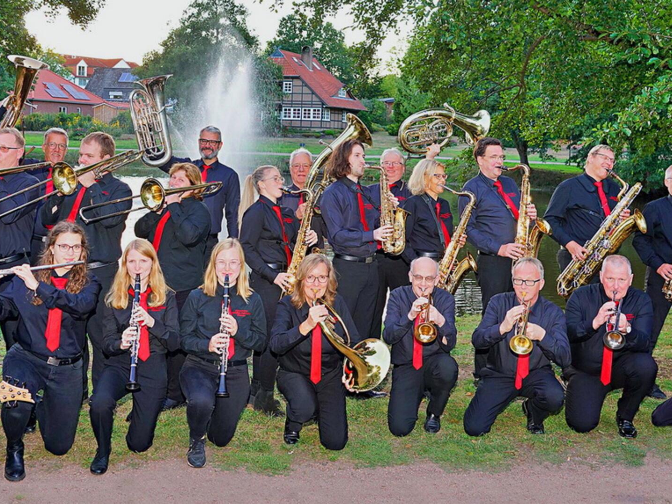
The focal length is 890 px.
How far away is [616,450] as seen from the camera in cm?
609

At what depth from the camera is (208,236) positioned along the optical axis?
7.42 metres

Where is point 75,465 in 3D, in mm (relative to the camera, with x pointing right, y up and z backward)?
(-1637, -1346, -5545)

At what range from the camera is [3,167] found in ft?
21.2

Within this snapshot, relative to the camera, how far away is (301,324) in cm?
606

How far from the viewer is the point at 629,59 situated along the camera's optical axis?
8.34m

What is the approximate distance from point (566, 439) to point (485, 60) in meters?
5.78

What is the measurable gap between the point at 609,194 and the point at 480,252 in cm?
122

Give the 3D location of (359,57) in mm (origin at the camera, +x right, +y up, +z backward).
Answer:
(329, 2743, -12507)

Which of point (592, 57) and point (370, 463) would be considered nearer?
point (370, 463)

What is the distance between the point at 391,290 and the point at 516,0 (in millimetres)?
4013

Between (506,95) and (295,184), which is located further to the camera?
(506,95)

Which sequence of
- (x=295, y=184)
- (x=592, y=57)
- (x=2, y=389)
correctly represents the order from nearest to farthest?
(x=2, y=389) → (x=295, y=184) → (x=592, y=57)

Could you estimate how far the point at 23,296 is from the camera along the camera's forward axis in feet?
18.8

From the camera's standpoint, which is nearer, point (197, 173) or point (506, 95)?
point (197, 173)

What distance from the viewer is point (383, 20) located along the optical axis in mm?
11926

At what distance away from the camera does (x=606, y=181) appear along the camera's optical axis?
765 centimetres

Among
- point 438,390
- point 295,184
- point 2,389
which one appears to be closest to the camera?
point 2,389

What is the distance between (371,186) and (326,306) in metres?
1.73

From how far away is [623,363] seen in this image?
6.54 meters

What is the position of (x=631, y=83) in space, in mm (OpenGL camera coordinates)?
(3901, 2229, -11765)

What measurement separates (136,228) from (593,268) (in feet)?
12.3

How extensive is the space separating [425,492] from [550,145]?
91.7ft
